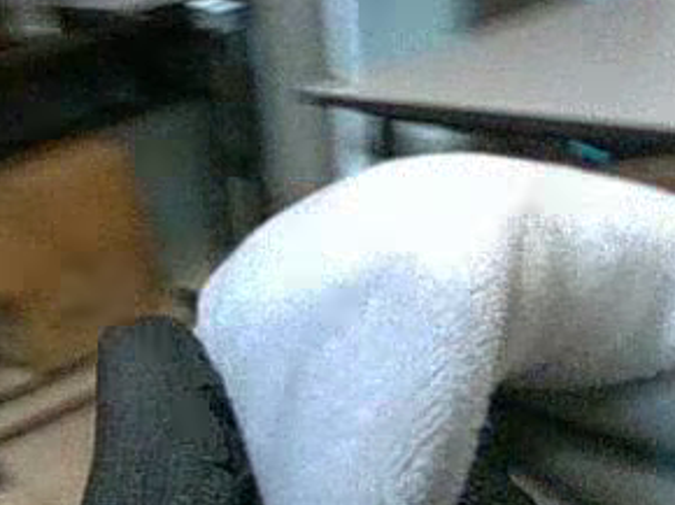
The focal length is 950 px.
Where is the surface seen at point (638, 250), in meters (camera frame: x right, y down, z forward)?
(0.025, 0.000, 0.082)

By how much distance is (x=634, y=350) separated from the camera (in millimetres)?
83

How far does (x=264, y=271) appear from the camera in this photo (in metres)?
0.07

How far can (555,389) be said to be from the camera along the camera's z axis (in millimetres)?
88

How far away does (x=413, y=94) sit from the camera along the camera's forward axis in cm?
99.1

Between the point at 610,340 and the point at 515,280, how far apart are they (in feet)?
0.05

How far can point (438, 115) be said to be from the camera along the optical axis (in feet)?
3.15

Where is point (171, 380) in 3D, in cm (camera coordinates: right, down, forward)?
(-1.4, 1.1, 7.7)

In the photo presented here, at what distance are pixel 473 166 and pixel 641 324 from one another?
0.75 inches

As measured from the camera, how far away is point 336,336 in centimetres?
6.7

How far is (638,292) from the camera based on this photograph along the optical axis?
8.1 centimetres

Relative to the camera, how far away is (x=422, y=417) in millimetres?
61

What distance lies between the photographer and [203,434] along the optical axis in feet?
0.23

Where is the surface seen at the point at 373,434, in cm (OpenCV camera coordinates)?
(0.2, 1.2, 6.2)

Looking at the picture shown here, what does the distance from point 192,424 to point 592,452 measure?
41 millimetres

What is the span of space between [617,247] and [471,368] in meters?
0.02

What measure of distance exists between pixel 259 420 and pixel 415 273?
0.052 ft
